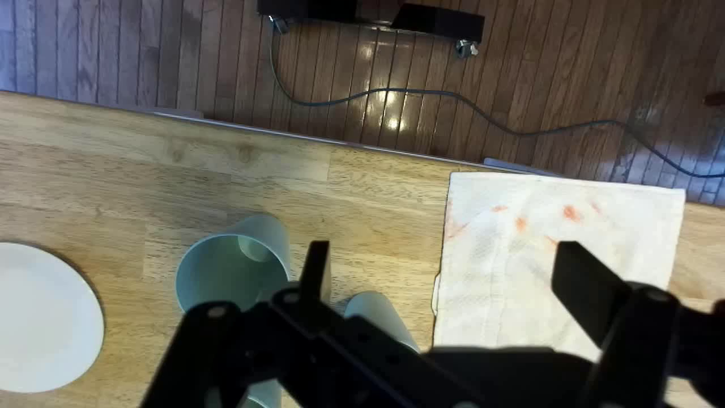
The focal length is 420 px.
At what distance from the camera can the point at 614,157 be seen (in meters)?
1.40

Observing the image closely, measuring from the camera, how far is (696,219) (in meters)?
0.47

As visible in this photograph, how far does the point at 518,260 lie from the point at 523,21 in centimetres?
107.7

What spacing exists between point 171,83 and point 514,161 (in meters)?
1.13

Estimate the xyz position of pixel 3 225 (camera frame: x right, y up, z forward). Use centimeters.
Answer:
(-37.2, -1.9, 42.7)

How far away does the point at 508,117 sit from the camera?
4.435 ft

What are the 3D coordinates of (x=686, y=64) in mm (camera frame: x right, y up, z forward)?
(1029, 459, 1335)

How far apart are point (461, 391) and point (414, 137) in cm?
132.5

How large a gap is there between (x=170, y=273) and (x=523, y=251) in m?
0.39

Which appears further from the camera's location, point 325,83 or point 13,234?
point 325,83

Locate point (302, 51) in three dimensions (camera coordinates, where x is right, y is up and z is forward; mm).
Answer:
(-196, 483, 1292)

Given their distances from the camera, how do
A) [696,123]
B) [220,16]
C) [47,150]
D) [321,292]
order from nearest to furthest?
[321,292] < [47,150] < [220,16] < [696,123]

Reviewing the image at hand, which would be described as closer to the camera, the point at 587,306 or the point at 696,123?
the point at 587,306

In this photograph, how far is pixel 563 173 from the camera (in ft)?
4.60

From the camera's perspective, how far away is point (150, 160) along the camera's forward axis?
0.42 meters

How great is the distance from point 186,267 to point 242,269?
10.3cm

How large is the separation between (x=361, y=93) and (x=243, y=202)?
96.7 cm

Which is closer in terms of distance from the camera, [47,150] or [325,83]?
[47,150]

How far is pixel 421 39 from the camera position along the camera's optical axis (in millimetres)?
1290

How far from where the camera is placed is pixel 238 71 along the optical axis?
1.30m

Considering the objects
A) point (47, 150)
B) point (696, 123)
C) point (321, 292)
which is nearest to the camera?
point (321, 292)

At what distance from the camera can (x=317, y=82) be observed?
1316 millimetres

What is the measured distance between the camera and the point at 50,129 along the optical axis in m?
0.41
